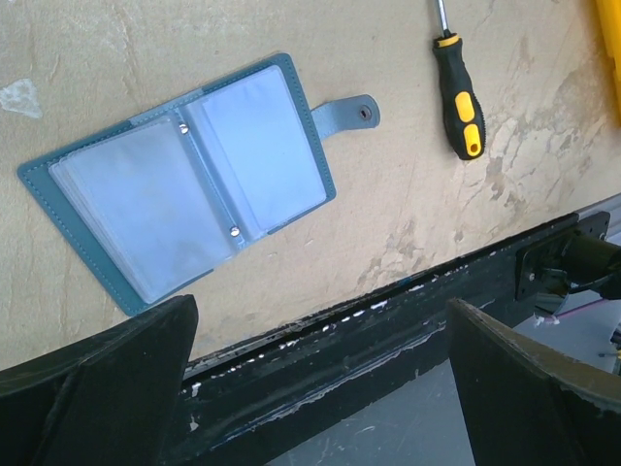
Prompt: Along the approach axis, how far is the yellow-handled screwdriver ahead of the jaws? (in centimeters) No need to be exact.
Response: 21 cm ahead.

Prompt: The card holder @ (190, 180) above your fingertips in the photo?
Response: Yes.

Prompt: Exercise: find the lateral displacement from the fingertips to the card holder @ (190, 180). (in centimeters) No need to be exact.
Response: Roughly 8 cm to the left.

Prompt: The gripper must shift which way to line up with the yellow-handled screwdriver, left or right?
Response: The yellow-handled screwdriver? right.

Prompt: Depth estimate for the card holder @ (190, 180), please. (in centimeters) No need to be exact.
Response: Somewhere near 24 cm.

